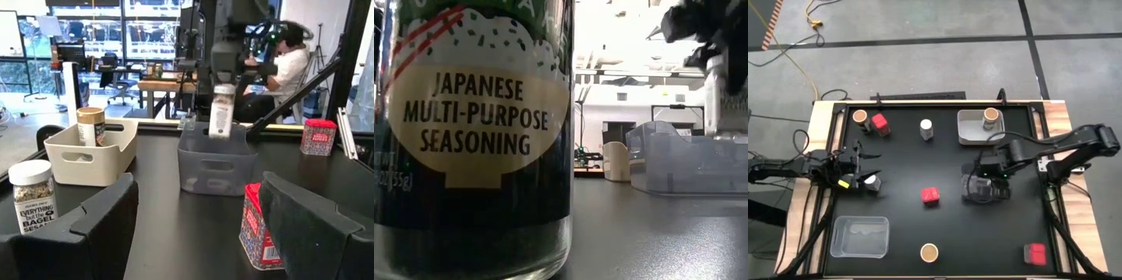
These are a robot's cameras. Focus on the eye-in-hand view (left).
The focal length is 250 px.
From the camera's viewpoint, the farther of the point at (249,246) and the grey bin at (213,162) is the grey bin at (213,162).
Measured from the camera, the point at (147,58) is 375 cm away.
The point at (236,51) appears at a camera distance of 41 cm.
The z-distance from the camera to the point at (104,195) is 8 cm.
